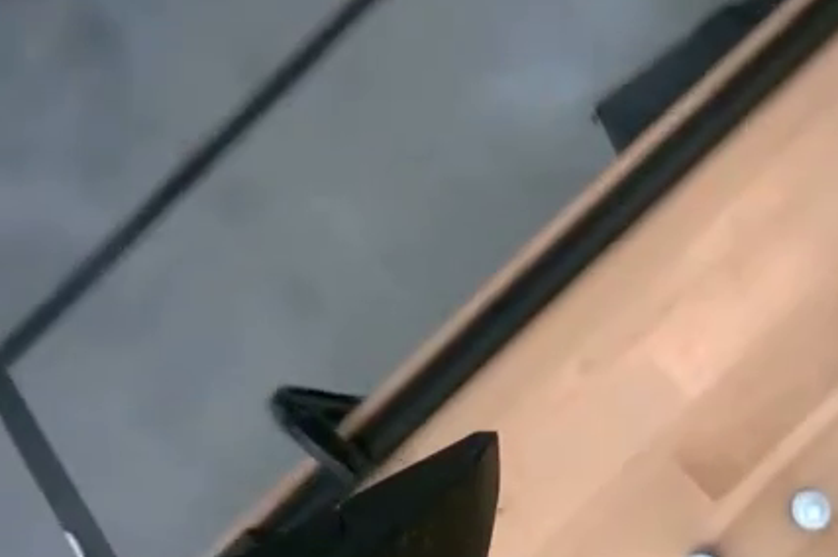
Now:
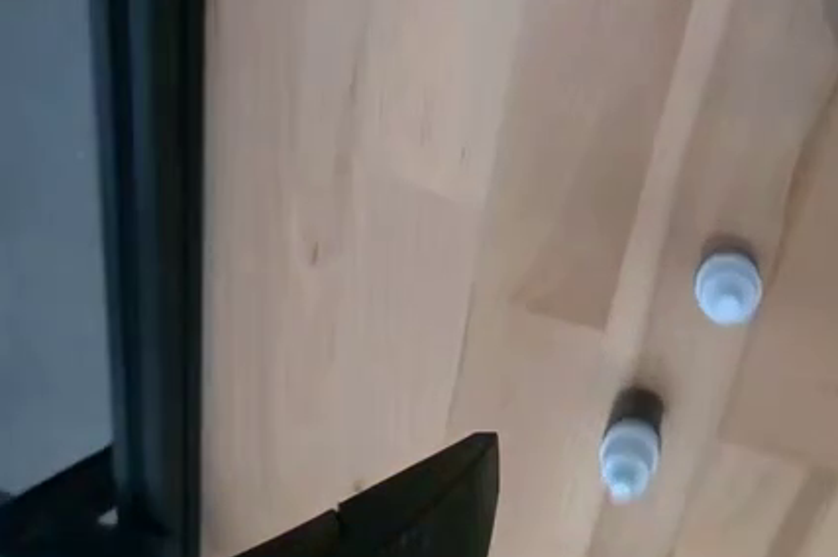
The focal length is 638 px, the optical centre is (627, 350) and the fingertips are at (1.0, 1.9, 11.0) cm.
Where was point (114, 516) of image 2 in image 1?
[344, 433]
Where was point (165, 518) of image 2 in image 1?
[374, 451]
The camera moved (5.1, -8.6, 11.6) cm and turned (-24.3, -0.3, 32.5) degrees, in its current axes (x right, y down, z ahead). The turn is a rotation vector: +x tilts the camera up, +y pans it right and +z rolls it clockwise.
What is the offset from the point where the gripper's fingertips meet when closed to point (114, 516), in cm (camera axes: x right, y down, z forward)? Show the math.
In image 1: (344, 433)
Lens distortion: small
Corrected for the turn = (344, 433) rotated by (24.3, 0.3, -32.5) degrees = (365, 311)
Parallax in x = 365 - 114 = 251 px
Pixels from centre = 365 - 627 = -262 px
Depth = (focal length * move right - pixels from centre * move ahead) / parallax = (638 * 5.1 - (-262) * 11.6) / 251 = (3253.8 - (-3039.2)) / 251 = 6293 / 251 = 25.1 cm
Right of the camera ≈ -20.5 cm
Down from the camera ≈ 6.7 cm
From the fingertips = (right, down, depth) - fingertips = (-20.5, 6.7, 25.1) - (1.0, 1.9, 11.0) = (-21.5, 4.8, 14.1) cm
Is that point where the fingertips would close? no
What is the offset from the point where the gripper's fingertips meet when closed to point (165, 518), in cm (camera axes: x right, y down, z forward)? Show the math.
In image 1: (374, 451)
Lens distortion: small
Corrected for the turn = (374, 451) rotated by (24.3, 0.3, -32.5) degrees = (400, 310)
Parallax in x = 400 - 165 = 235 px
Pixels from centre = 400 - 627 = -227 px
Depth = (focal length * move right - pixels from centre * move ahead) / parallax = (638 * 5.1 - (-227) * 11.6) / 235 = (3253.8 - (-2633.2)) / 235 = 5887 / 235 = 25.1 cm
Right of the camera ≈ -18.5 cm
Down from the camera ≈ 6.7 cm
From the fingertips = (right, down, depth) - fingertips = (-18.5, 6.7, 25.1) - (1.0, 1.9, 11.0) = (-19.5, 4.8, 14.1) cm
Is that point where the fingertips would close? no
